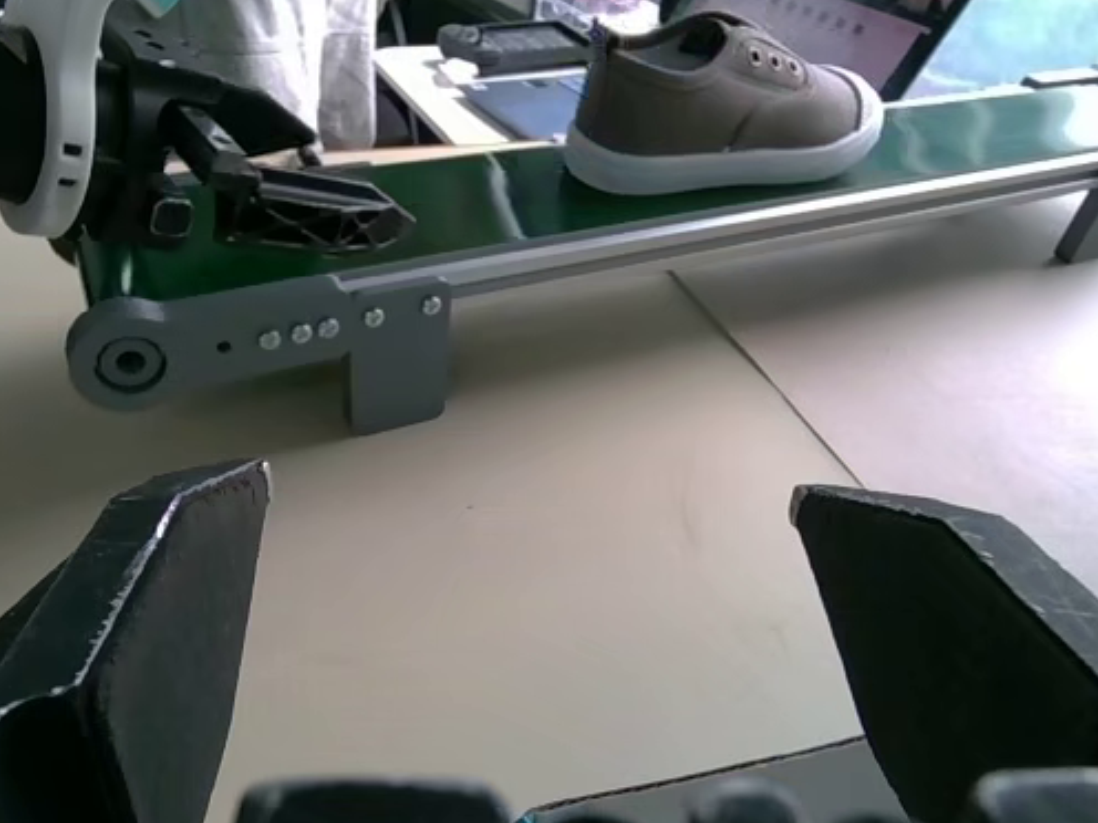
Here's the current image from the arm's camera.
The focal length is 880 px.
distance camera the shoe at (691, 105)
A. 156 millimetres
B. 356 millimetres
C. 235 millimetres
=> B
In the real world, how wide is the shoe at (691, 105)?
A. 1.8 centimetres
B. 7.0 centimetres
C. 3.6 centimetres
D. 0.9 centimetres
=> B
